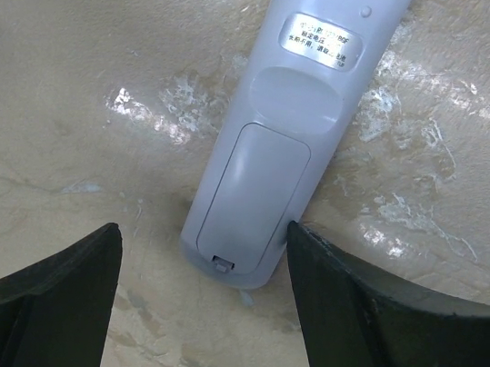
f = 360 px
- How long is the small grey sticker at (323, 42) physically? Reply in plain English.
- In the real world, the longest dimension of the small grey sticker at (323, 42) is about 2.7 cm.
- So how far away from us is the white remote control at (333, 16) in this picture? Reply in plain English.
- The range from the camera to the white remote control at (333, 16) is 11.8 cm.
